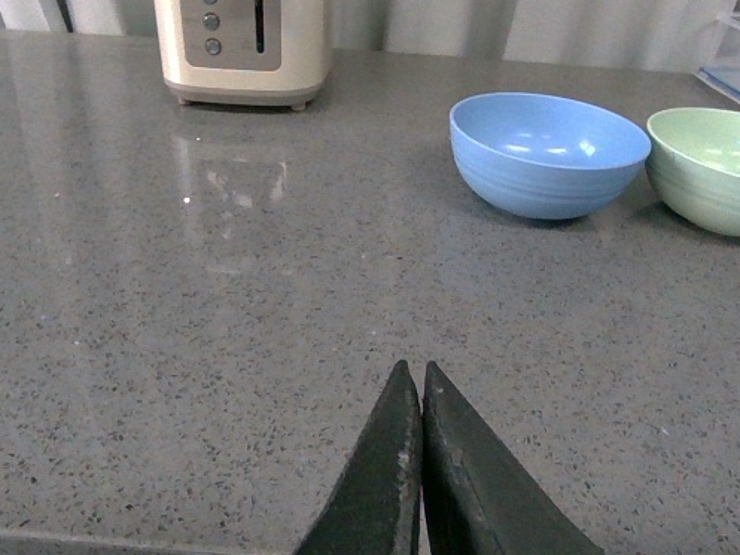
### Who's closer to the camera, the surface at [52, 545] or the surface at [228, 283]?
surface at [52, 545]

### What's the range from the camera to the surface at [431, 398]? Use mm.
89

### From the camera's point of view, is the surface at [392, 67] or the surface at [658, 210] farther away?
surface at [392, 67]

